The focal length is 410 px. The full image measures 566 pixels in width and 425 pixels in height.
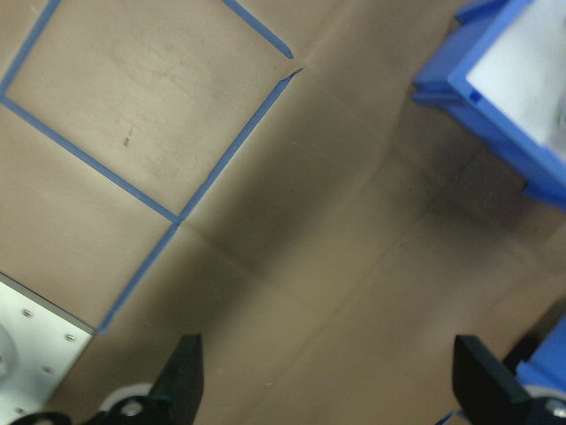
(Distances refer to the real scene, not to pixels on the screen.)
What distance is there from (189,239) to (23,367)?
0.250 metres

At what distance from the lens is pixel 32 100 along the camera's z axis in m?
0.392

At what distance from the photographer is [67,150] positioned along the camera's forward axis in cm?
40.5

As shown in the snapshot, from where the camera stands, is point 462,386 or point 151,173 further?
point 151,173

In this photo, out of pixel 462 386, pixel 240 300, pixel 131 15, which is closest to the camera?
pixel 462 386

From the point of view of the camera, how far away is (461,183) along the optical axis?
0.428 meters

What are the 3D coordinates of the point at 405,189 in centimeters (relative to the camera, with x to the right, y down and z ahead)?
(12.4, -2.5, 42.6)

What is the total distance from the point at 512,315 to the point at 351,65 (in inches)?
13.07

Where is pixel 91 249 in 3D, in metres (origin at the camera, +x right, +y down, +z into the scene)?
(-0.205, 0.038, 0.429)

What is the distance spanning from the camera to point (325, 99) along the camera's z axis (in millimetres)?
401

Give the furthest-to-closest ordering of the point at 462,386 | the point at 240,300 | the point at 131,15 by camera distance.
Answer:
the point at 240,300, the point at 131,15, the point at 462,386

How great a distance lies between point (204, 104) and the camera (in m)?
0.398

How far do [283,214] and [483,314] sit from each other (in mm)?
256

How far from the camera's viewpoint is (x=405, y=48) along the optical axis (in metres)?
0.393

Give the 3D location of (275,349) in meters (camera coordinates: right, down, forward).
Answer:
(-0.013, 0.154, 0.461)

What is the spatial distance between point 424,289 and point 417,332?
2.08 inches

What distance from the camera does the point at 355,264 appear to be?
442 mm

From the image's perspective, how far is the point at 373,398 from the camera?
0.483 metres

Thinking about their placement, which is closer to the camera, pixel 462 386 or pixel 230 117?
pixel 462 386

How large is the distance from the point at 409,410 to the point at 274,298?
21.8cm

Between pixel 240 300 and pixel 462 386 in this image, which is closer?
pixel 462 386

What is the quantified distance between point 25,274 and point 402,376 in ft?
1.420

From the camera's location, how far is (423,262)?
0.446 m
